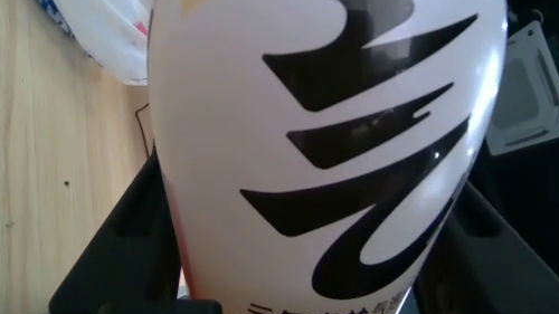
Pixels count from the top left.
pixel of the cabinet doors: Not in frame
label position in the image: (335, 133)
